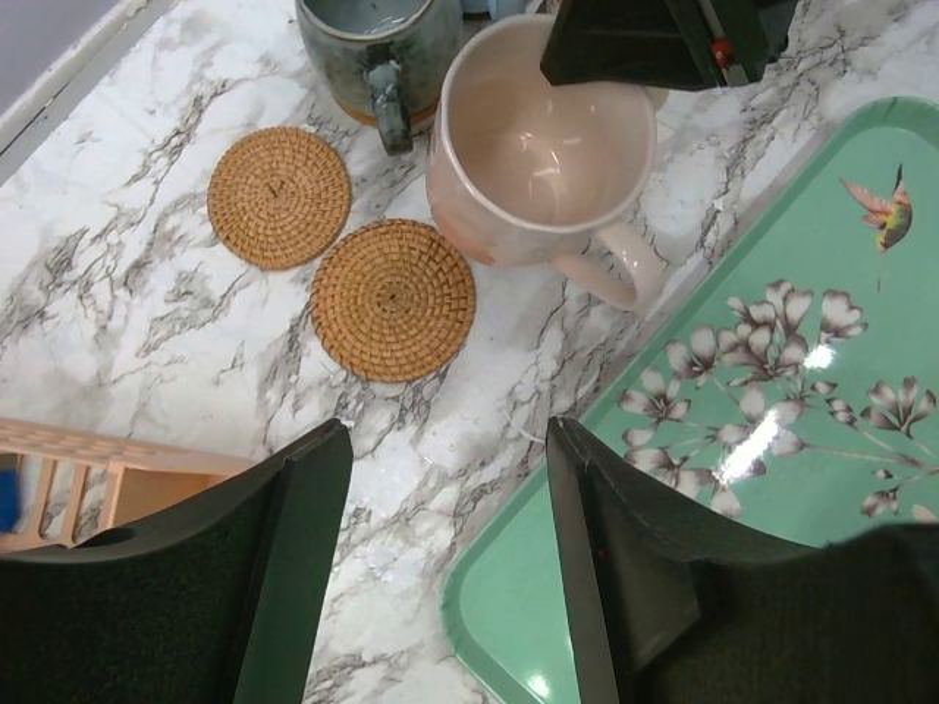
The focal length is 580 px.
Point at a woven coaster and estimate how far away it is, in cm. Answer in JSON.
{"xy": [392, 304], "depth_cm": 37.4}
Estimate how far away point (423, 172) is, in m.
0.39
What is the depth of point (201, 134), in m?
0.40
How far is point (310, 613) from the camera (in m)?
0.11
